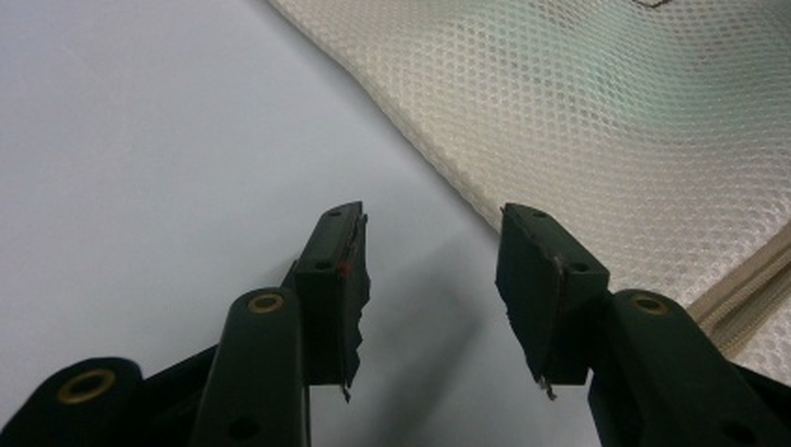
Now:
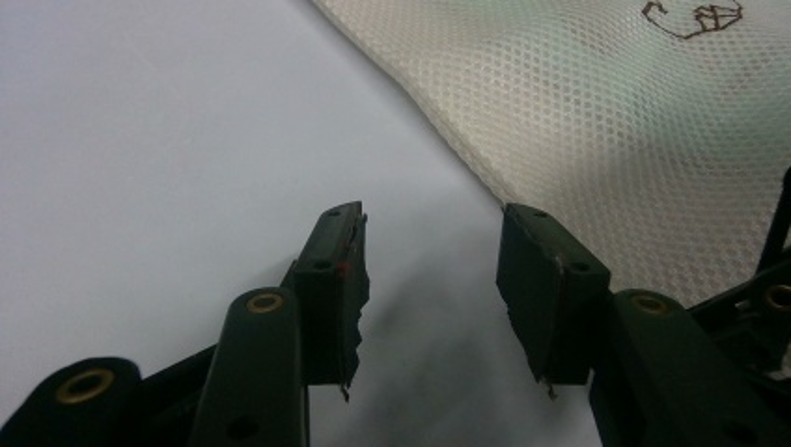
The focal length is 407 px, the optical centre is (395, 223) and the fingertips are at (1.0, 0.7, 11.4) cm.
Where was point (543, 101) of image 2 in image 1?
[501, 82]
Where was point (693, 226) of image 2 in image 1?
[665, 208]
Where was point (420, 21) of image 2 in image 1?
[369, 5]
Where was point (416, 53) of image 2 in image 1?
[364, 38]
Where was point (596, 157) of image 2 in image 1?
[558, 138]
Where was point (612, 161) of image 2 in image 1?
[576, 141]
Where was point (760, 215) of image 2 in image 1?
[730, 192]
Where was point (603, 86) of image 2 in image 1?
[564, 62]
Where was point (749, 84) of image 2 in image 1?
[720, 53]
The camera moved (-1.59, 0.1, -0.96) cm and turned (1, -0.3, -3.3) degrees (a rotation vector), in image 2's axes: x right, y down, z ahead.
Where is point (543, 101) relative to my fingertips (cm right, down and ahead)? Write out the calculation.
Same point in image 1: (501, 82)
Lens distortion: small
With the camera's turn undone = (501, 82) rotated by (-1, 0.3, 3.3) degrees = (510, 96)
Disparity in x = 510 - 543 = -33 px
Pixels from centre = 510 - 395 = 115 px
Depth = (focal length * move right - pixels from centre * move ahead) / disparity = (407 * (-1.59) - 115 * (-0.96)) / (-33) = (-647.13 - (-110.4)) / (-33) = -536.73 / (-33) = 16.3 cm
Right of the camera = (x - centre x) * depth / focal length = (543 - 395) * 16.3 / 407 = 5.9 cm
Down from the camera = (y - centre y) * depth / focal length = (101 - 223) * 16.3 / 407 = -4.9 cm
Offset = (right, down, depth) - fingertips = (5.9, -4.9, 16.3) - (1.0, 0.7, 11.4) = (4.9, -5.6, 4.9) cm
Between the fingers? no
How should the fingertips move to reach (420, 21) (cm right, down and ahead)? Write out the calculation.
Same point in image 1: (369, 5)
Lens distortion: small
With the camera's turn undone = (369, 5) rotated by (-1, 0.3, 3.3) degrees = (384, 13)
Disparity in x = 384 - 420 = -36 px
Pixels from centre = 384 - 395 = -11 px
Depth = (focal length * move right - pixels from centre * move ahead) / disparity = (407 * (-1.59) - (-11) * (-0.96)) / (-36) = (-647.13 - 10.56) / (-36) = -657.69 / (-36) = 18.3 cm
Right of the camera = (x - centre x) * depth / focal length = (420 - 395) * 18.3 / 407 = 1.1 cm
Down from the camera = (y - centre y) * depth / focal length = (21 - 223) * 18.3 / 407 = -9.1 cm
Offset = (right, down, depth) - fingertips = (1.1, -9.1, 18.3) - (1.0, 0.7, 11.4) = (0.1, -9.8, 6.9) cm
Between the fingers? no
